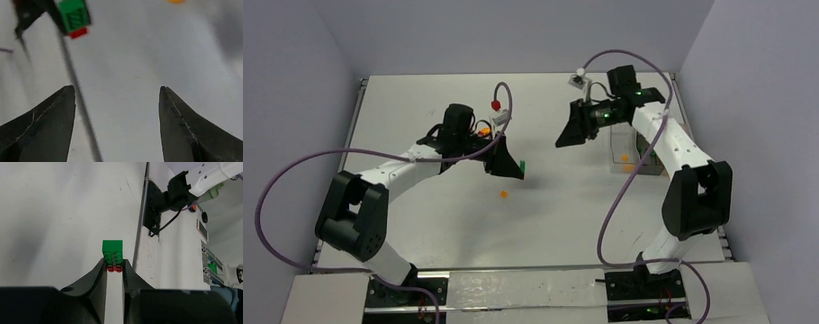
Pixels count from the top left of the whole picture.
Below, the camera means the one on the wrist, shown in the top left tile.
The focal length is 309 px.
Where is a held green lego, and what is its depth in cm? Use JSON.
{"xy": [74, 13], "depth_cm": 22.5}
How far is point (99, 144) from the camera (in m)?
0.442
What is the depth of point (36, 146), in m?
0.091
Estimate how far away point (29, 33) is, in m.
0.577
